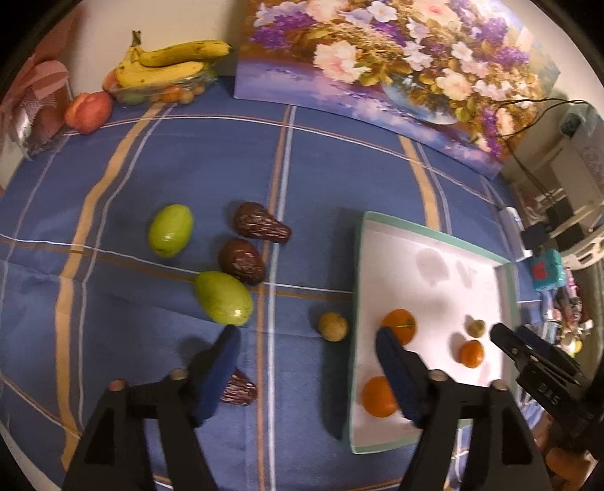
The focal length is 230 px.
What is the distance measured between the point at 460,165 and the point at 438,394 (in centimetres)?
49.5

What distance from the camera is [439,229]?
0.279 metres

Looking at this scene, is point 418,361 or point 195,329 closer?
point 418,361

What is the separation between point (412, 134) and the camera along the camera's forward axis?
343 millimetres

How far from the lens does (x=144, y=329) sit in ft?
0.540

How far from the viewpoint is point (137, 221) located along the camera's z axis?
19.3cm

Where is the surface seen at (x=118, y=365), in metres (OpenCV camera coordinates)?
(-0.171, 0.092, 0.145)

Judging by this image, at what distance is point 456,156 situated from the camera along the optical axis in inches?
14.42

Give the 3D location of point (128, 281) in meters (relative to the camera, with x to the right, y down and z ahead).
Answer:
(-0.169, 0.015, 0.174)

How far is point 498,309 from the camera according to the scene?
268 millimetres

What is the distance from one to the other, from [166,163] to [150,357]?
8.49 inches

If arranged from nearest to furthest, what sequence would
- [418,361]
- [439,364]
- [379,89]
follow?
[418,361], [439,364], [379,89]

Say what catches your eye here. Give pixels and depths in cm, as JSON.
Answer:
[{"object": "tablecloth", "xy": [340, 170], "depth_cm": 27.2}, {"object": "tray", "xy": [434, 232], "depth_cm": 24.3}]

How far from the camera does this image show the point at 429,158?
0.343 m

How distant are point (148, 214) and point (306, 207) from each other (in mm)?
172

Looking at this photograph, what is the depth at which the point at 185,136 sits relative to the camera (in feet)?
0.791

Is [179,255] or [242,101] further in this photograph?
[242,101]

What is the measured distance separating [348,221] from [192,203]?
0.553ft
